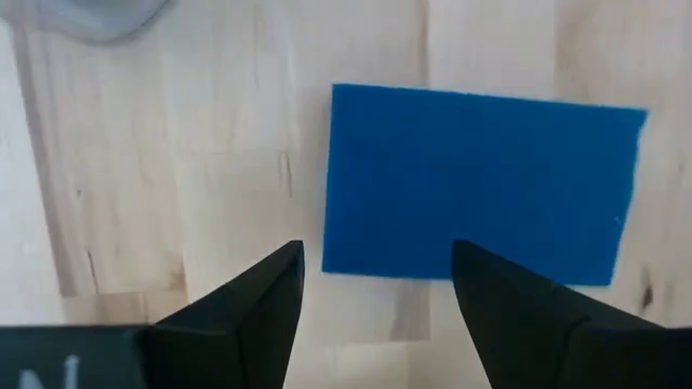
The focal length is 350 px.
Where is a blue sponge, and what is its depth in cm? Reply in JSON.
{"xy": [501, 172], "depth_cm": 12.0}
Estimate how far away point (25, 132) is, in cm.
12.0
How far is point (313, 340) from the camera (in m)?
0.140
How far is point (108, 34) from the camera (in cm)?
11.7
